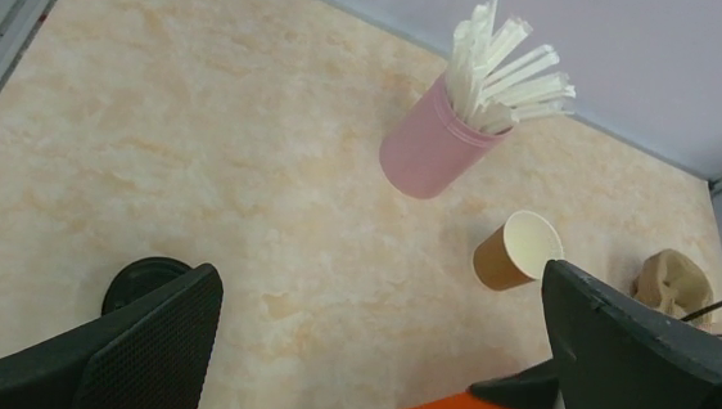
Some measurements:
**The spot at pixel 63,272 or the spot at pixel 180,359, which one's closer?**
The spot at pixel 180,359.

**What distance is the spot at pixel 166,131 from the camera at? In cm, please. Roughly is fine. Write numbers in words.**
Sixty-two centimetres.

**From where this photo was taken, how far away is the spot at pixel 234,111? In cm, please. Roughly is fine. Write numbers in words.**
Sixty-seven centimetres.

